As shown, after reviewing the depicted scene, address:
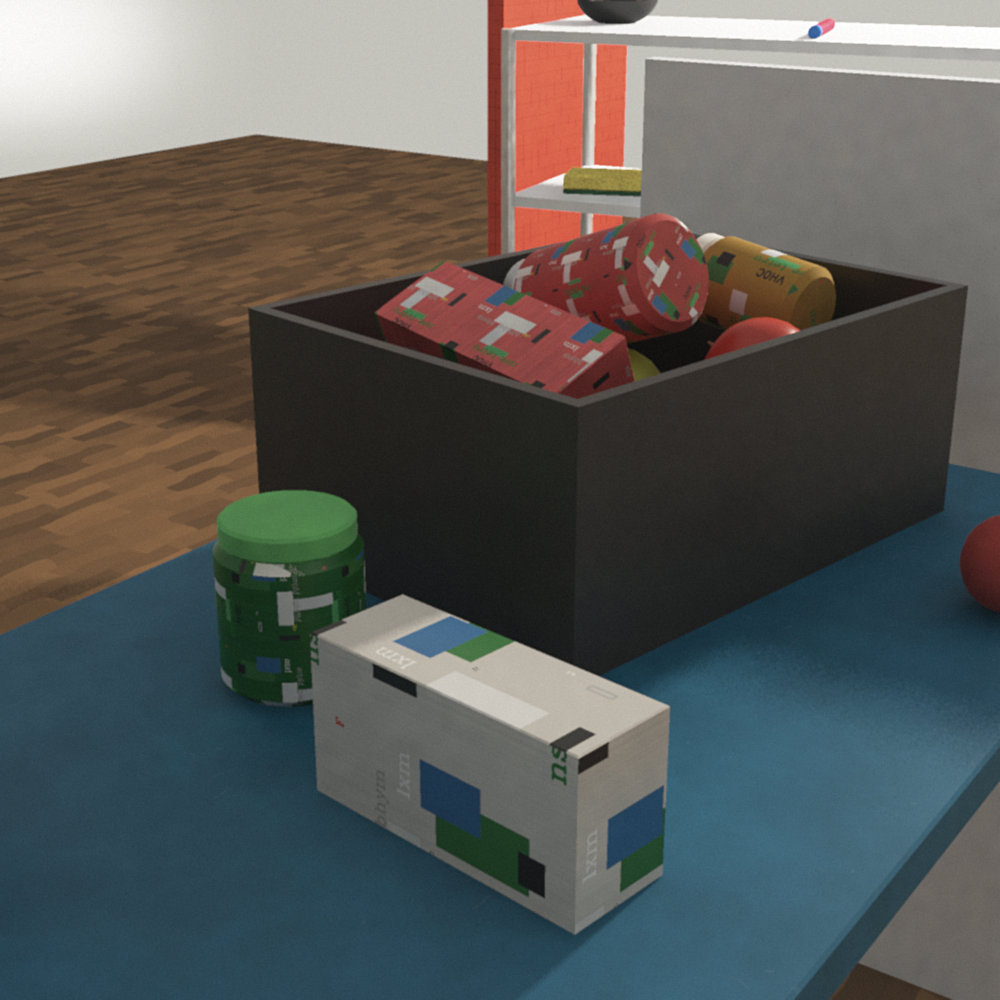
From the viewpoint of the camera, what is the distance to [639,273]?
3.481ft

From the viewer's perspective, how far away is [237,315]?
4.144 metres

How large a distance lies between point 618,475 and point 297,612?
0.638 feet

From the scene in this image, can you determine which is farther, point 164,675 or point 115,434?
point 115,434

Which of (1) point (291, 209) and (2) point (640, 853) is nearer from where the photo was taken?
(2) point (640, 853)

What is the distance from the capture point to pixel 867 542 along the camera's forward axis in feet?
3.632

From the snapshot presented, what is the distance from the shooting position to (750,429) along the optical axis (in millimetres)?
971

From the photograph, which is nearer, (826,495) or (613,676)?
(613,676)

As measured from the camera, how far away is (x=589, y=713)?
0.700 meters

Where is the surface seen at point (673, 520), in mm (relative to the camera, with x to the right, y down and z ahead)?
(103, 12, 939)

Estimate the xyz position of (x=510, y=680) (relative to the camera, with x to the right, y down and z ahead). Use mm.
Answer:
(5, 83, 729)

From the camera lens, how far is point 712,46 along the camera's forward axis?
76.48 inches

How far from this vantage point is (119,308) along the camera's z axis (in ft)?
13.820

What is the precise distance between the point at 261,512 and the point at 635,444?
214 mm

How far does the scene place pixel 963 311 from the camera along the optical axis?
1.117 meters

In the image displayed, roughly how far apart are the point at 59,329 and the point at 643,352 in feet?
9.727

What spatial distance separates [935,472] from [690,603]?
0.278m

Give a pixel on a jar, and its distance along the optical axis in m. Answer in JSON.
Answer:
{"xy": [622, 277], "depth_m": 1.063}
